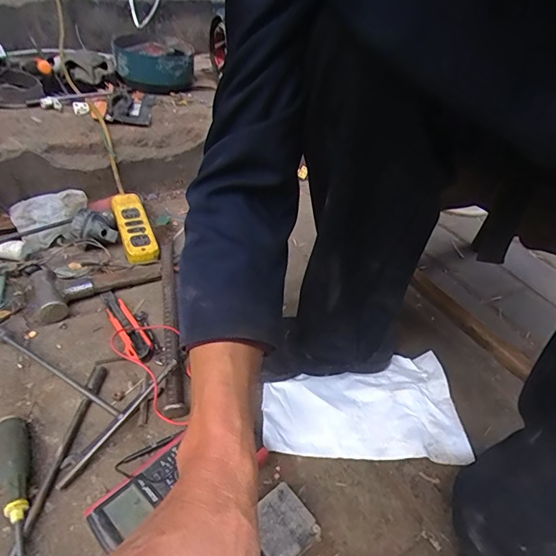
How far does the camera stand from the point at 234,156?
316 millimetres

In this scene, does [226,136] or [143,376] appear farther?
[143,376]

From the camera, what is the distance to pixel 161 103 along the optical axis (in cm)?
100.1

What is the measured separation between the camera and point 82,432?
20.11 inches

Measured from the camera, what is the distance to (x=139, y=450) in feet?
1.63

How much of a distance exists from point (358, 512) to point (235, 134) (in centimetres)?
41.8

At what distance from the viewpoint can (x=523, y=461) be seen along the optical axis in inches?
11.55

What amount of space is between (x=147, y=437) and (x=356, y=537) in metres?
0.27

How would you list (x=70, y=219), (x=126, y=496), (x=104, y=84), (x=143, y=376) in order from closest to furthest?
(x=126, y=496)
(x=143, y=376)
(x=70, y=219)
(x=104, y=84)

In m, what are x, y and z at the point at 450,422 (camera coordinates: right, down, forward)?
(0.237, 0.199, 0.572)

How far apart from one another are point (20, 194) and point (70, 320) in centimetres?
37.9

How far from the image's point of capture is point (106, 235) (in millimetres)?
788

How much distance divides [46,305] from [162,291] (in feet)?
0.59

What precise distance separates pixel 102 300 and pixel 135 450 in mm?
287

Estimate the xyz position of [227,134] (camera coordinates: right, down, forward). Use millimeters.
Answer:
(-38, -109, 313)

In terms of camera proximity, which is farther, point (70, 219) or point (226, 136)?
point (70, 219)

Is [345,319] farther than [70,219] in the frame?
No

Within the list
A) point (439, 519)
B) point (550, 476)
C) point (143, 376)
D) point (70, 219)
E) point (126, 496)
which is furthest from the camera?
point (70, 219)

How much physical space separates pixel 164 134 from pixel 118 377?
58.8 centimetres

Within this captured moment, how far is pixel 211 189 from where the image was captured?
325mm

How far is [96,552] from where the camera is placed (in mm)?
414

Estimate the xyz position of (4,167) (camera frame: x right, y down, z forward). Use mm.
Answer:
(-536, -216, 813)

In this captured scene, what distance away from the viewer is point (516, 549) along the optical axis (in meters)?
0.33
